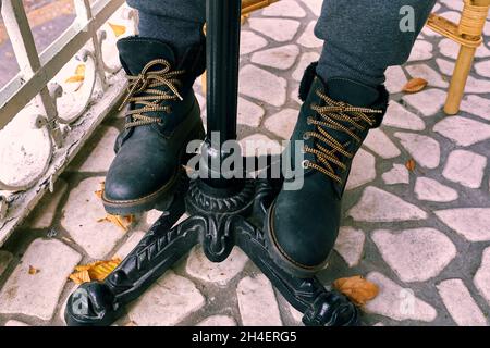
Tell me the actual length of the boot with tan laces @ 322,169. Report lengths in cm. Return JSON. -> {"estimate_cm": 29.6}
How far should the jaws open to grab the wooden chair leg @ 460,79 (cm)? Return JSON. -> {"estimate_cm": 2.8}
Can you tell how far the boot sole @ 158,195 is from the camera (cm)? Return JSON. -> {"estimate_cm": 114.8}
